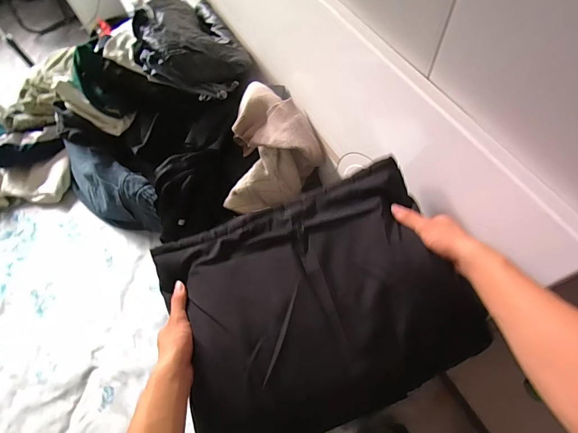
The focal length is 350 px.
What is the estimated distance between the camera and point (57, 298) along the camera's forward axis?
1012mm

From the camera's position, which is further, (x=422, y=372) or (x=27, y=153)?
(x=27, y=153)

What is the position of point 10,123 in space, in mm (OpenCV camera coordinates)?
(-882, -294, 1097)

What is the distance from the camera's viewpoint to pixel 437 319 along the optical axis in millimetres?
480

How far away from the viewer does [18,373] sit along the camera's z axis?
3.022ft

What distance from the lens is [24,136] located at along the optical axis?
3.686 ft

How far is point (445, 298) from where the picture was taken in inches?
18.50

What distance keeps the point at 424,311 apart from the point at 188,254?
35.7 cm

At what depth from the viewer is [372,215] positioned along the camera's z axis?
0.508 metres

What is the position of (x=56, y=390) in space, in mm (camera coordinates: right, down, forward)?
(-601, 449, 895)

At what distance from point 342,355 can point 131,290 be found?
2.424 ft

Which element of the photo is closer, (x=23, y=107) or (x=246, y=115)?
(x=246, y=115)

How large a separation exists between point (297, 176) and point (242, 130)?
182 mm

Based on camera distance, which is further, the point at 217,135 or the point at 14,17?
the point at 14,17

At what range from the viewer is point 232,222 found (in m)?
0.551

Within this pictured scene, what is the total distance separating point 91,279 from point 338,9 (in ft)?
3.132

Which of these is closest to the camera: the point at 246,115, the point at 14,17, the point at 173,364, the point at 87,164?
the point at 173,364

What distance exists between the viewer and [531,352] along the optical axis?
343 millimetres

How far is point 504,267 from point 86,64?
1043 mm

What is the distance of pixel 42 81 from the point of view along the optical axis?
3.659ft

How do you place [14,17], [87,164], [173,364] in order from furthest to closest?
[14,17], [87,164], [173,364]

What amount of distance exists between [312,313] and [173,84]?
2.328 feet

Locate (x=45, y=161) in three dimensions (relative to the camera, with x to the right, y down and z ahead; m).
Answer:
(-0.809, -0.182, 1.149)
